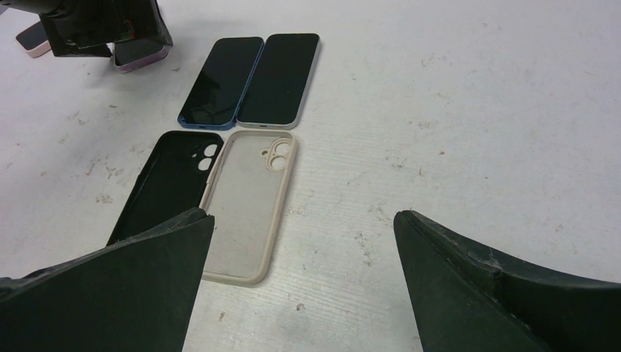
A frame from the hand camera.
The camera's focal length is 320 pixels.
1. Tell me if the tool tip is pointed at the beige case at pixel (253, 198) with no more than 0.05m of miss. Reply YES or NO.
NO
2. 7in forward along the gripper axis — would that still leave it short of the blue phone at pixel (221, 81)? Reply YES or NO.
YES
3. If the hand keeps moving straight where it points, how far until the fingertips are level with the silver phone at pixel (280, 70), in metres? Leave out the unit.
0.256
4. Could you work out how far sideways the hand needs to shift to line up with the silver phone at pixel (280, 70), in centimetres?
left by 3.0
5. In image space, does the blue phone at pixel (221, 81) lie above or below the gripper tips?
above
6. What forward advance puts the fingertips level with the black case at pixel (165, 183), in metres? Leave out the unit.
0.118
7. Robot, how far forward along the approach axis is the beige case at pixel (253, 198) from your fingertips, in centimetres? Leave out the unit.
9.2
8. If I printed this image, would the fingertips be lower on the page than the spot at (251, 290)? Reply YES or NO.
NO
